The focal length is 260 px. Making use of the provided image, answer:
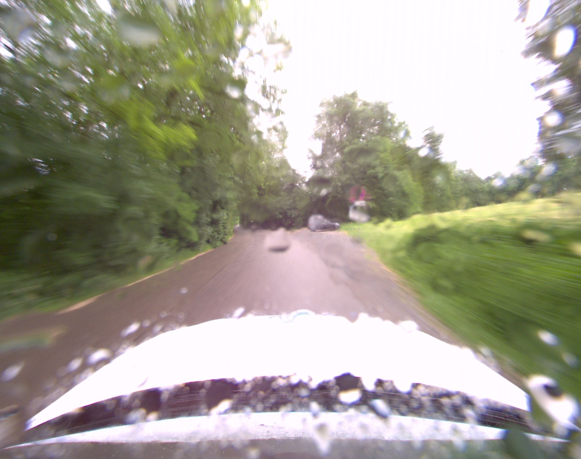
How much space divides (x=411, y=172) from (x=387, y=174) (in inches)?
1099

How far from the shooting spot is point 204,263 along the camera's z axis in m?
11.0

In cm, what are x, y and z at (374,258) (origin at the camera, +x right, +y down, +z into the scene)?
(298, 101, 943)

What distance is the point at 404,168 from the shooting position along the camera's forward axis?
9304mm

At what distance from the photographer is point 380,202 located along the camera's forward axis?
120 feet

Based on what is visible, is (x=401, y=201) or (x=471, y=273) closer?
(x=471, y=273)

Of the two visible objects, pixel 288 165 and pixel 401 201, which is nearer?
pixel 401 201

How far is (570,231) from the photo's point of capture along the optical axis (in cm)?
697

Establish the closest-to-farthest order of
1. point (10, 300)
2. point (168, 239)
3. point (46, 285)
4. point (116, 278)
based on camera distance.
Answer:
point (10, 300) → point (46, 285) → point (116, 278) → point (168, 239)

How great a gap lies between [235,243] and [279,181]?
1135 inches

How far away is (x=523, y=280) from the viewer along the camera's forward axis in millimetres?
3910

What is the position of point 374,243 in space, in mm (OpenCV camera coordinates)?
(4396, 724, 13779)

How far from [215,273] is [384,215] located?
33788 millimetres

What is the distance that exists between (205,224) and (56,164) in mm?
10753

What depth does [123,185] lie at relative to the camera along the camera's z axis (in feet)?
19.7

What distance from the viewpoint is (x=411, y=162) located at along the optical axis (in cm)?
923

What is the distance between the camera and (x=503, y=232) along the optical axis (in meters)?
7.16

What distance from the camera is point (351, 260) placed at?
9.22 metres

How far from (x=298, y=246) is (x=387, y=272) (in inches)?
287

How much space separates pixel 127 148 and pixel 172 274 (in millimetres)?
4121

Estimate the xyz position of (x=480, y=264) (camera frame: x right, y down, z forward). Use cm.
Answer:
(370, 67, 521)

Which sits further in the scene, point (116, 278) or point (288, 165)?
point (288, 165)

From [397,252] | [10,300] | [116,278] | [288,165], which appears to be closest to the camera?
[10,300]
